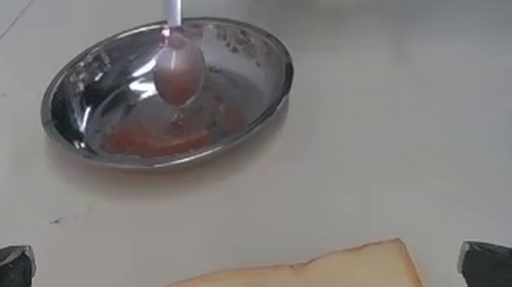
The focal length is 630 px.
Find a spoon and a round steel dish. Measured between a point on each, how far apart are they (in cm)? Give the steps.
Spoon: pixel (181, 70), depth ≈ 35.2 cm
Round steel dish: pixel (103, 110), depth ≈ 36.3 cm
Difference in the image plane ≈ 5.0 cm
Depth difference = 36.3 - 35.2 = 1.1 cm
Total distance = sqrt(difference in the image plane^2 + depth difference^2) = sqrt(5.0^2 + 1.1^2) = 5.1 cm
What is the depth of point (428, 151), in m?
0.299
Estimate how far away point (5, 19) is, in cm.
49.1
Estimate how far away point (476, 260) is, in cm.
9.8
